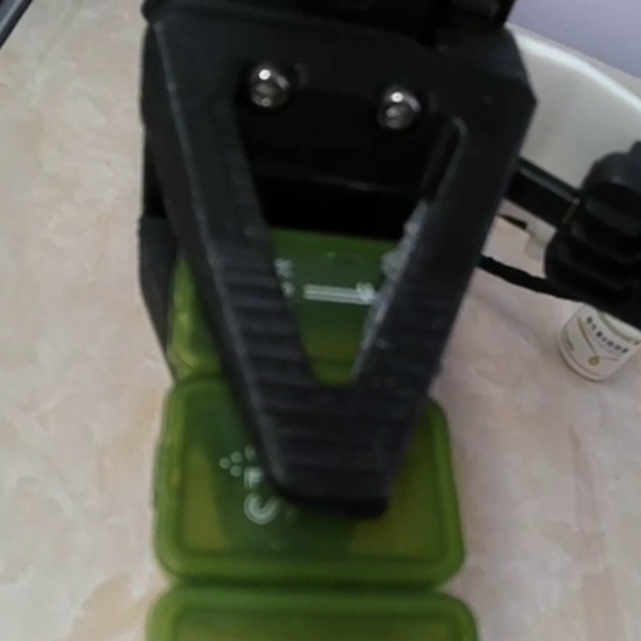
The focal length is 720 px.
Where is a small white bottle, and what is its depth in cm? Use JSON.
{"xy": [599, 344], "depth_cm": 31.6}
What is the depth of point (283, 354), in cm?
9.1
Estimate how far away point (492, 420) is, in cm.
29.7
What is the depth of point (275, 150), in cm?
11.4
